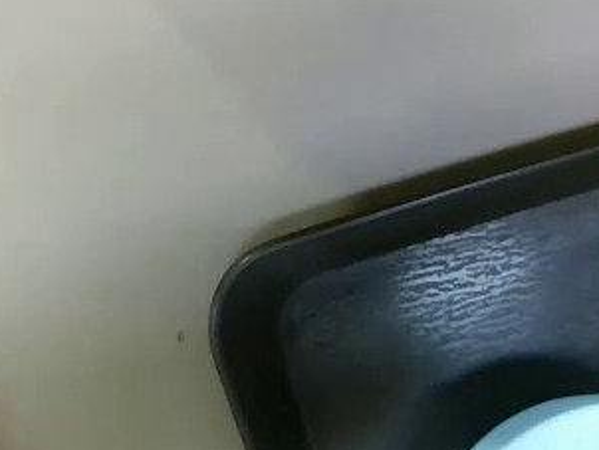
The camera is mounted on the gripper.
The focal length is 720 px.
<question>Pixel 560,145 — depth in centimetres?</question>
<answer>25.7</answer>
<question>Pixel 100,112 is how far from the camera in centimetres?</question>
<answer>23.6</answer>
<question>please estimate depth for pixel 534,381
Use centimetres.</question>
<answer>24.2</answer>
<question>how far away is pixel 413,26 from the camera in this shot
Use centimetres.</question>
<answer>24.8</answer>
